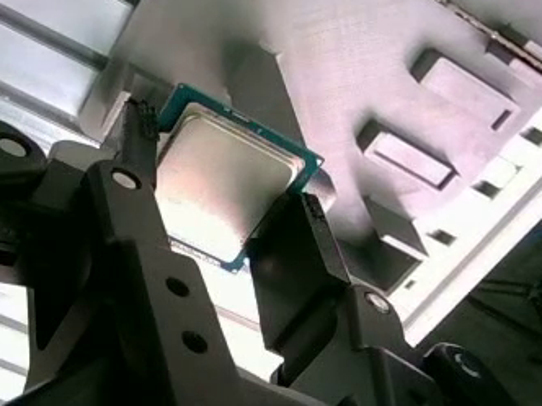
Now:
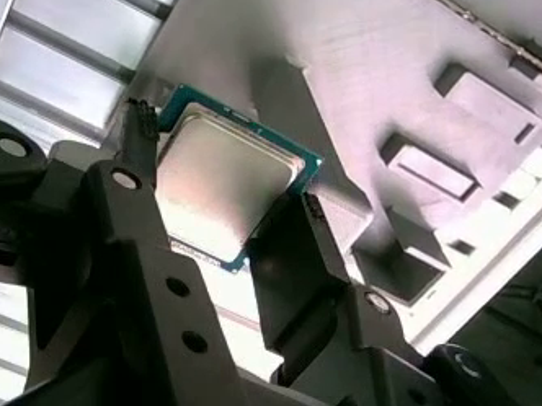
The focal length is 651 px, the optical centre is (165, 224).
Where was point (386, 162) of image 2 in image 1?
[362, 149]
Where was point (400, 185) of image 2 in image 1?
[378, 173]
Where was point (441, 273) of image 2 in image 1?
[418, 262]
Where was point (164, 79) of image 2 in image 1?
[135, 65]
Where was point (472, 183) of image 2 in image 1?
[450, 171]
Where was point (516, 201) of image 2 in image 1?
[496, 190]
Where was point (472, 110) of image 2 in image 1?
[448, 96]
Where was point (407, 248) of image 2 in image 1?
[383, 237]
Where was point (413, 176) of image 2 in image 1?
[390, 164]
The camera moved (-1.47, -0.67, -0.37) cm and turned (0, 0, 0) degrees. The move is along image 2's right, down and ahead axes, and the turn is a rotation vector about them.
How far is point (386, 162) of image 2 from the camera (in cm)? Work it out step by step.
Match in image 1: (362, 149)
Lens distortion: small
With the camera's turn undone = (362, 149) rotated by (0, 0, 0) degrees = (362, 149)
Parallax in x = 362 − 386 = -24 px
Pixels from centre = 362 − 165 = 197 px
Depth = (focal length × move right − pixels from centre × move ahead) / parallax = (651 × (-1.47) − 197 × (-0.37)) / (-24) = (-956.97 − (-72.89)) / (-24) = -884.08 / (-24) = 36.8 cm
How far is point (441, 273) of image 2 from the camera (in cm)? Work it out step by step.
Match in image 1: (418, 262)
Lens distortion: small
With the camera's turn undone = (418, 262) rotated by (0, 0, 0) degrees = (418, 262)
Parallax in x = 418 − 441 = -23 px
Pixels from centre = 418 − 165 = 253 px
Depth = (focal length × move right − pixels from centre × move ahead) / parallax = (651 × (-1.47) − 253 × (-0.37)) / (-23) = (-956.97 − (-93.61)) / (-23) = -863.36 / (-23) = 37.5 cm
